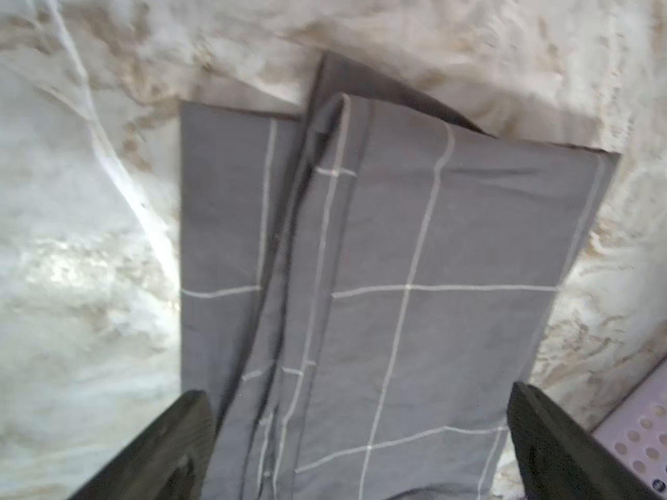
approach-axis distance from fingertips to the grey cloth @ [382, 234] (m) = 0.06
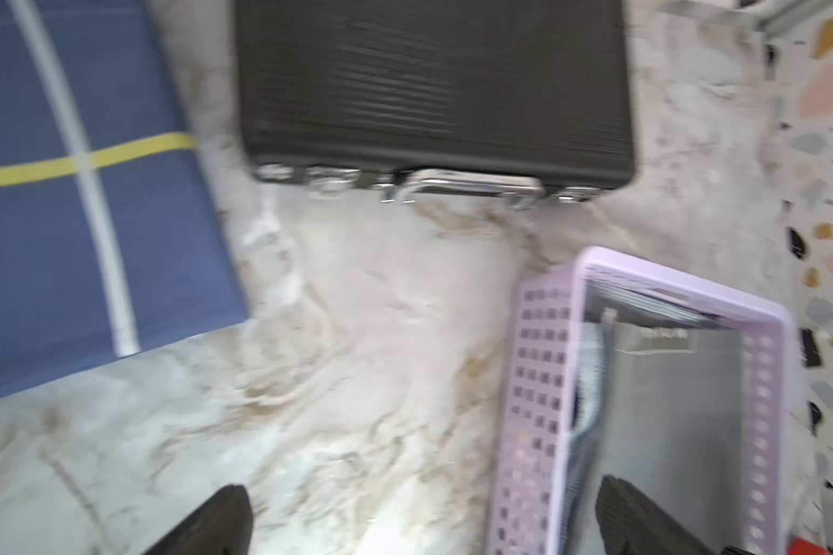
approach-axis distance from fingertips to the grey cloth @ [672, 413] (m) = 0.15
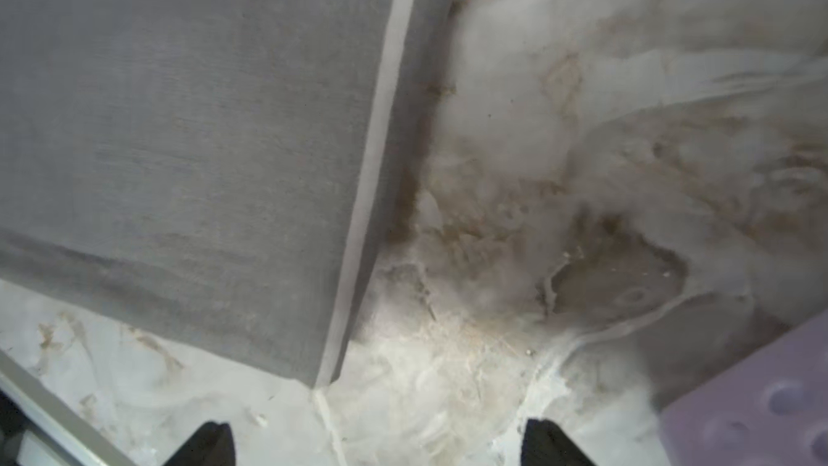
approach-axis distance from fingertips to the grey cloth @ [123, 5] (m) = 0.06
